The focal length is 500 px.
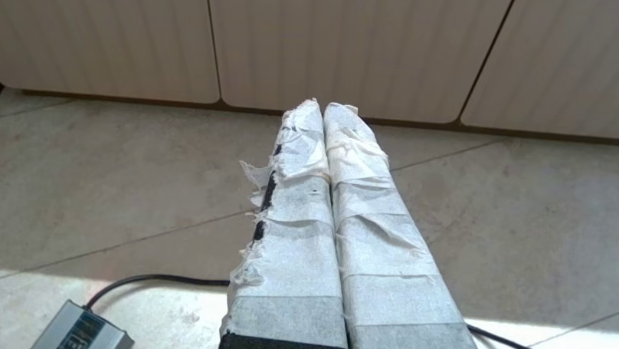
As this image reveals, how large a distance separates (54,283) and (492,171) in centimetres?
77.1

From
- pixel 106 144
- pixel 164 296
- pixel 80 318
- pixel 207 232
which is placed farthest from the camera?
pixel 106 144

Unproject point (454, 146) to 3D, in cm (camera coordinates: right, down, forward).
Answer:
(27.3, -5.2, 96.4)

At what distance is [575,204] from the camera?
2.972 ft

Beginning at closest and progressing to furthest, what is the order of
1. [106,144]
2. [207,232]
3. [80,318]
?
[80,318], [207,232], [106,144]

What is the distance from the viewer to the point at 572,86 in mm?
828

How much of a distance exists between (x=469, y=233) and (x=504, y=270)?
78 millimetres

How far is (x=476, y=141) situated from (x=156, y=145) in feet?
1.992

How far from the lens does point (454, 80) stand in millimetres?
833

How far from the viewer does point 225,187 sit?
0.883m

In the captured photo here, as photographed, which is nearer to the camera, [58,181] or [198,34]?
[198,34]

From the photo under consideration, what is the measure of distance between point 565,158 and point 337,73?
1.542 feet

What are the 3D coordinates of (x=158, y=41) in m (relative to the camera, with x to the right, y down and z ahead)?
(-0.247, -0.217, 0.798)

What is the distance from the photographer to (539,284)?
817 mm

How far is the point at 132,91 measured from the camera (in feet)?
2.982

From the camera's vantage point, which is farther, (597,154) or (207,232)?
(597,154)

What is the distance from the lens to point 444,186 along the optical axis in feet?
2.988

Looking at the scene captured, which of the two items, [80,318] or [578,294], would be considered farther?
[578,294]

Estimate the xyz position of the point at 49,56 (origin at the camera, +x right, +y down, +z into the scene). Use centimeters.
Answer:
(-45.5, -20.6, 84.0)

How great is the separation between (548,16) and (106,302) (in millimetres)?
768

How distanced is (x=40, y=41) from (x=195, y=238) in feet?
1.388

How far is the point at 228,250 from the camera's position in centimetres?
81.8

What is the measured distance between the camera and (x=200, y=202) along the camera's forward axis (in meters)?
0.864
